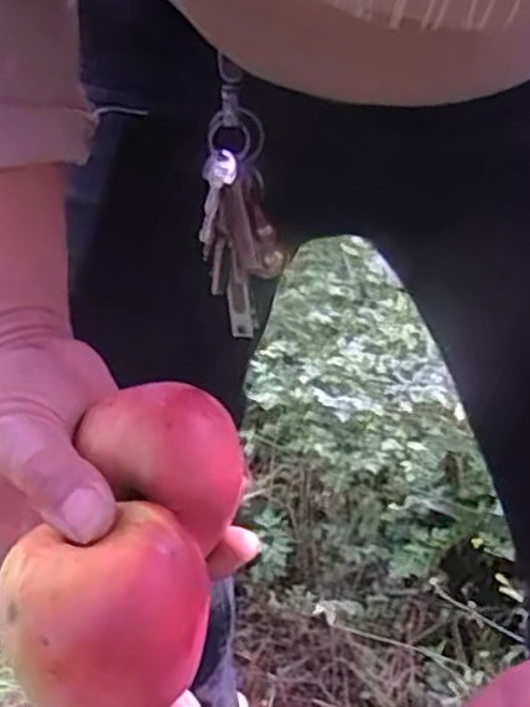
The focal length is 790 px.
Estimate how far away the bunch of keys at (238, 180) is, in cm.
49.2
